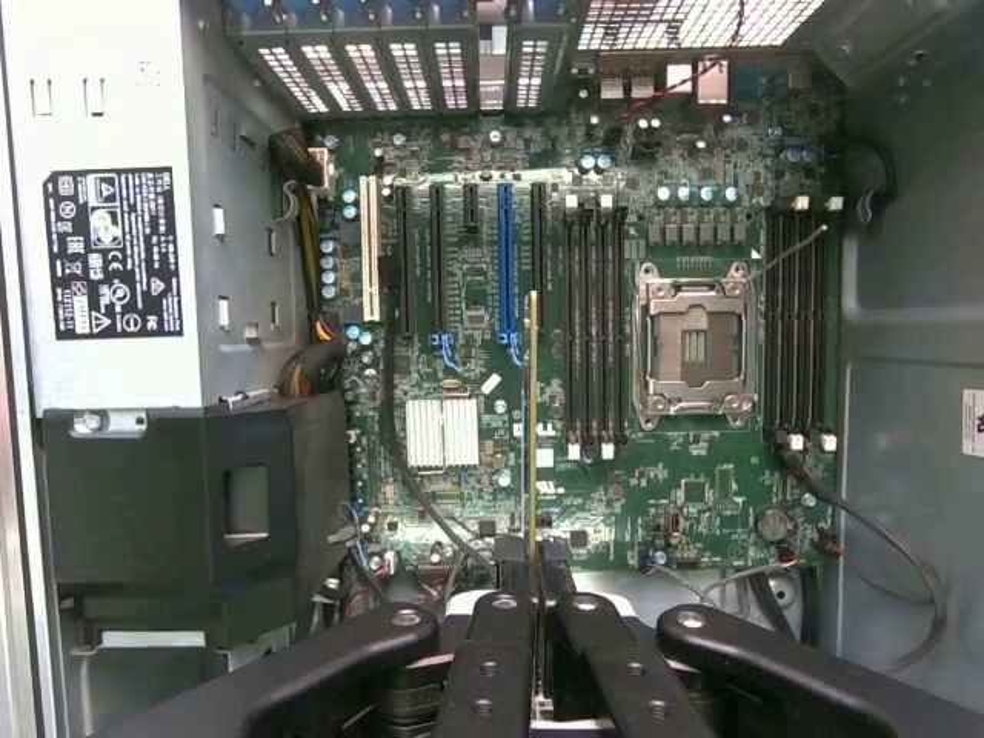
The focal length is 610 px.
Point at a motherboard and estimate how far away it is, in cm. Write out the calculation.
Position in the image: (654, 223)
Edge pixels: (575, 104), (603, 568)
Size in pixels = √((603 − 575)² + (568 − 104)²) = 465 px
Actual size ≈ 29.0 cm
Depth = focal length × actual size ÷ size in pixels = 610 × 29.0 ÷ 465 = 38.0 cm
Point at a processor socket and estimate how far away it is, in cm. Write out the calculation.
Position in the image: (695, 322)
Edge pixels: (694, 279), (694, 414)
Size in pixels = 414 − 279 = 135 px
Actual size ≈ 8.3 cm
Depth = focal length × actual size ÷ size in pixels = 610 × 8.3 ÷ 135 = 37.5 cm
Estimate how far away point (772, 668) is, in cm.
8.6
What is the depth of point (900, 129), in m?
0.320
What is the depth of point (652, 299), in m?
0.371
